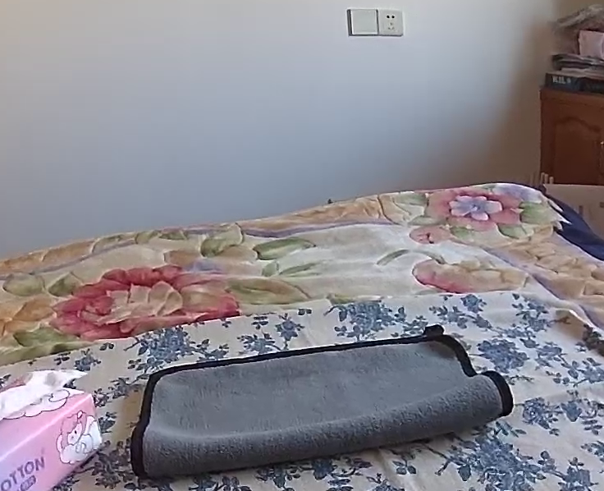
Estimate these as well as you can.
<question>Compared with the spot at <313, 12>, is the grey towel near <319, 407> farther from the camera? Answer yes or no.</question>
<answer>no</answer>
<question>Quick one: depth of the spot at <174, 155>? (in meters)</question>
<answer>1.82 metres</answer>
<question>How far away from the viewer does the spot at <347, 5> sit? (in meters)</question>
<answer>1.80 metres</answer>
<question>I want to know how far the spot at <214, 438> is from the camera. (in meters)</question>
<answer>0.44 metres</answer>
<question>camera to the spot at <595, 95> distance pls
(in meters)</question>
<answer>1.73 metres</answer>
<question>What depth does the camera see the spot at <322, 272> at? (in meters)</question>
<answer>0.91 metres</answer>
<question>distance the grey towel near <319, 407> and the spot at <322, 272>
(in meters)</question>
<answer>0.43 metres</answer>
